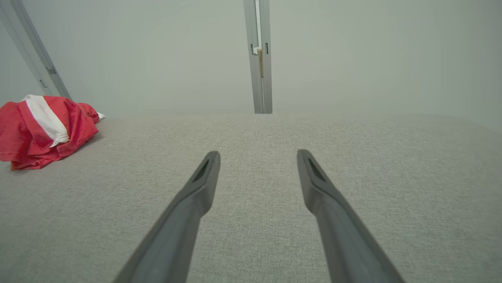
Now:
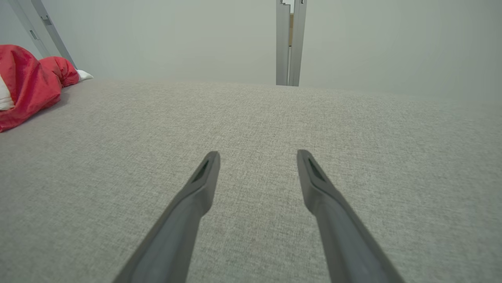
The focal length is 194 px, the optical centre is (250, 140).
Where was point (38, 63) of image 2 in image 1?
[80, 109]
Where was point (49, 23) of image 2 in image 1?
[54, 72]
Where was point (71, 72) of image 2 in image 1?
[94, 114]
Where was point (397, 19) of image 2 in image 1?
[334, 61]
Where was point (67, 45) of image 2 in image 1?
[69, 90]
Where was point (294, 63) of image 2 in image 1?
[266, 95]
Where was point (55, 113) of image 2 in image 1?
[98, 144]
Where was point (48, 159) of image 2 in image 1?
[113, 170]
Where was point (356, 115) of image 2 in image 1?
[301, 129]
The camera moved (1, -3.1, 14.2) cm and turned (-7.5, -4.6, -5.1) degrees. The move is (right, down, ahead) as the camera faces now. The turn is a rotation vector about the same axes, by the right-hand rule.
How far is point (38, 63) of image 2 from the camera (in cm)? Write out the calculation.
In image 1: (80, 109)
Lens distortion: too large to triangulate
Depth by eye ≈ 30.1 cm
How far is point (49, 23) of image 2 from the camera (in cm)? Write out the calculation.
In image 1: (54, 72)
Lens distortion: too large to triangulate
Depth by eye ≈ 76.2 cm
